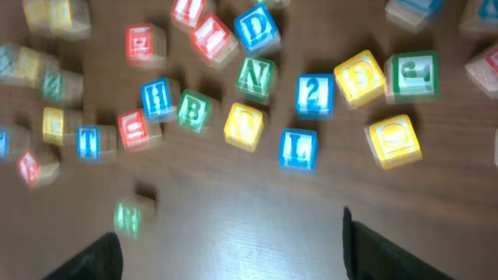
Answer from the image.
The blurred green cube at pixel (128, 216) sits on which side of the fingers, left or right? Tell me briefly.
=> My answer: left.
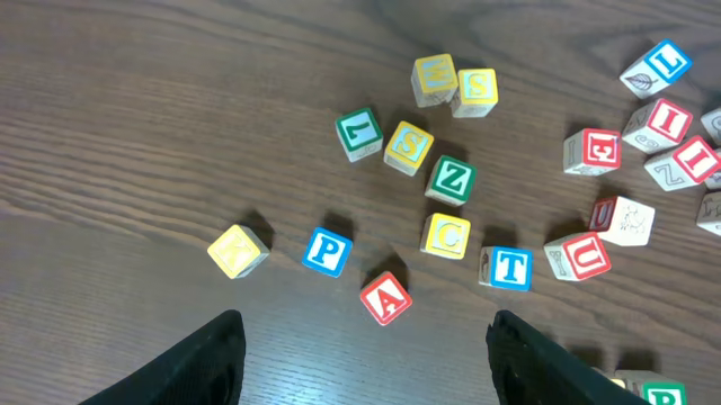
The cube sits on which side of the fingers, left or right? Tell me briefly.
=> My answer: right.
